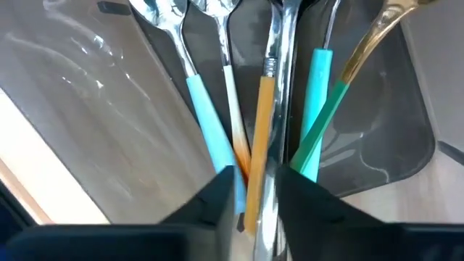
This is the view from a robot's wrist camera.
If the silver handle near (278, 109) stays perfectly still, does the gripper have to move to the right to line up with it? yes
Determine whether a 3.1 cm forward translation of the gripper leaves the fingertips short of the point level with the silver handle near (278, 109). no
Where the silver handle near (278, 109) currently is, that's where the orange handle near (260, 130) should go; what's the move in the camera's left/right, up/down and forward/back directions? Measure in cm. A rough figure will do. 1 cm to the right; 1 cm up; 0 cm back
